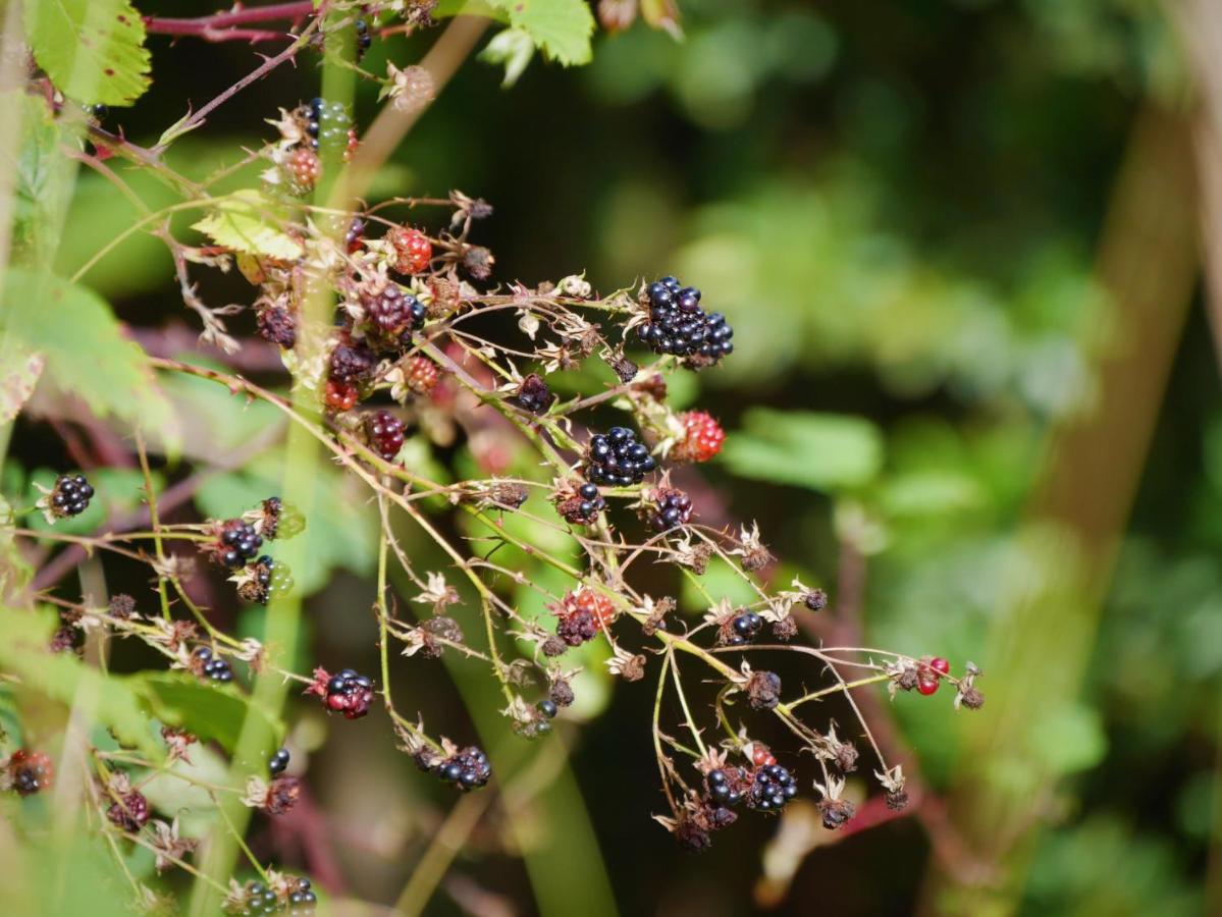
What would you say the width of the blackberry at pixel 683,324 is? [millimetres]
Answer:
around 15 millimetres
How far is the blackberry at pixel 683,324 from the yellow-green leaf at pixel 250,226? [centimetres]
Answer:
around 9.1 centimetres
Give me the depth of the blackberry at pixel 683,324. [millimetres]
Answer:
around 336 millimetres
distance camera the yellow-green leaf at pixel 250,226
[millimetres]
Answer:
around 343 millimetres
